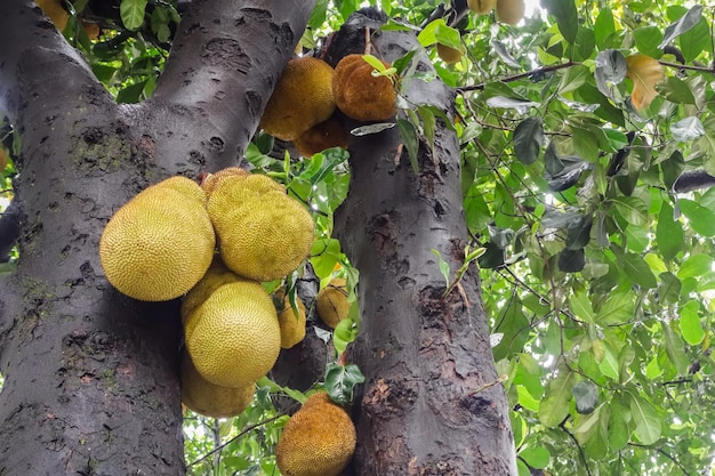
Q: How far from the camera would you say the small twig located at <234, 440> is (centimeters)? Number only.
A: 291.3
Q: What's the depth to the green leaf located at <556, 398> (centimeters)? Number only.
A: 266.9
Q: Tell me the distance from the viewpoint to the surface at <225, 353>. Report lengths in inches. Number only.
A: 78.2
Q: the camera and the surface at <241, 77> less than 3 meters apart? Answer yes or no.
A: yes
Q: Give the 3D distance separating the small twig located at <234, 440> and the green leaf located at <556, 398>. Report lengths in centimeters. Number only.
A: 91.4
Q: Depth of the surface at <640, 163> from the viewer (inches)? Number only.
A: 99.7
